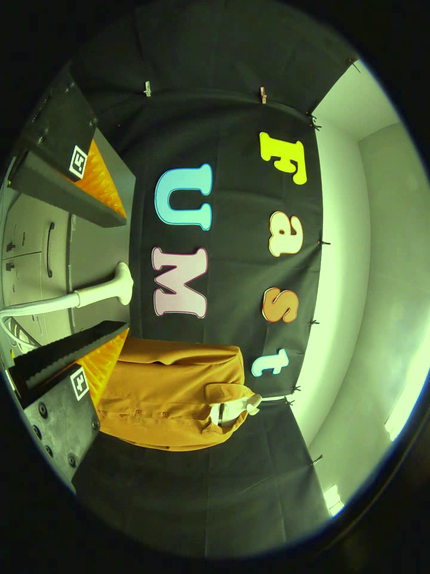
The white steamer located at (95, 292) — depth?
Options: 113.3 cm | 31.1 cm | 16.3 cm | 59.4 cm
31.1 cm

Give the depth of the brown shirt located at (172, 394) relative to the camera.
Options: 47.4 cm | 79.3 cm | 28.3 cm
47.4 cm

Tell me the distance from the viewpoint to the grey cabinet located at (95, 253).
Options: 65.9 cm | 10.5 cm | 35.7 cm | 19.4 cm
35.7 cm

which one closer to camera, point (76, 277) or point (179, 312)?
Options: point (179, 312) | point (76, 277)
point (76, 277)

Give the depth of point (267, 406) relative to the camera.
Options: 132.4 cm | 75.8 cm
132.4 cm

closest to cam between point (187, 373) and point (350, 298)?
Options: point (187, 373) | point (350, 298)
point (187, 373)

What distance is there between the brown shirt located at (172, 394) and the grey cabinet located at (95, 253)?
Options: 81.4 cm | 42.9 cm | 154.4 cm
42.9 cm

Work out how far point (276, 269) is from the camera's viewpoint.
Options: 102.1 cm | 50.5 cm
102.1 cm

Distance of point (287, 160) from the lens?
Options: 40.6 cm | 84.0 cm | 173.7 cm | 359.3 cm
84.0 cm

